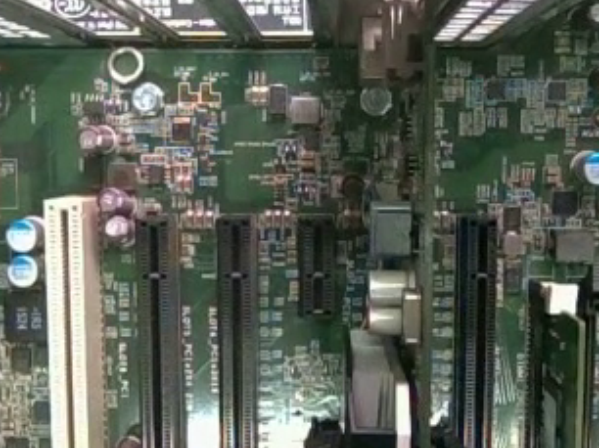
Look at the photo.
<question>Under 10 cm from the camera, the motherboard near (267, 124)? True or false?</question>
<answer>False</answer>
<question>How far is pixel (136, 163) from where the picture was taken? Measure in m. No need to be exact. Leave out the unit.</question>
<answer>0.20</answer>
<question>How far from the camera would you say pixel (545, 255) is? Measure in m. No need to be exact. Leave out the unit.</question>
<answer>0.20</answer>
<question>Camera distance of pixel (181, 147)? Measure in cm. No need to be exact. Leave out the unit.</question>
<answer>20</answer>
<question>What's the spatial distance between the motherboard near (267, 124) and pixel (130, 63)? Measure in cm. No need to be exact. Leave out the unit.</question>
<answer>4</answer>
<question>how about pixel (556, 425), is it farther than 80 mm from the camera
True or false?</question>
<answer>True</answer>
